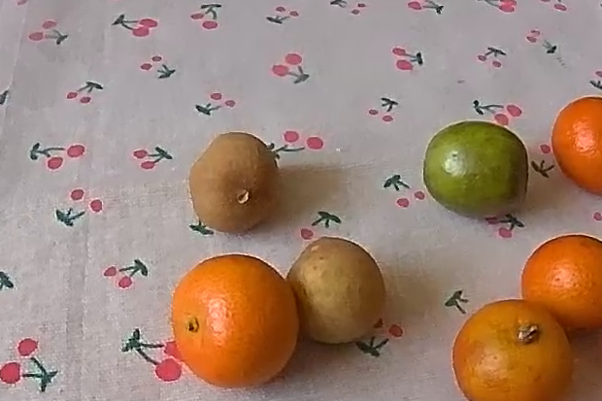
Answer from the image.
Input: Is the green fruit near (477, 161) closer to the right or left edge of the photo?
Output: right
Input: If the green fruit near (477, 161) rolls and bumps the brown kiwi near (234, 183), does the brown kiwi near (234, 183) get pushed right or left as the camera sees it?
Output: left
